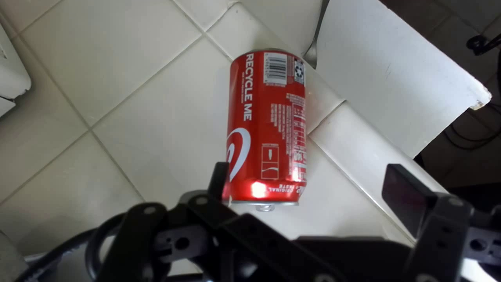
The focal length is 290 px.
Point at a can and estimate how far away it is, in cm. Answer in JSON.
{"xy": [265, 125], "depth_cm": 21.1}
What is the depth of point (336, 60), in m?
0.388
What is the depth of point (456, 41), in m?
1.225
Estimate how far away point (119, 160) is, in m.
0.288
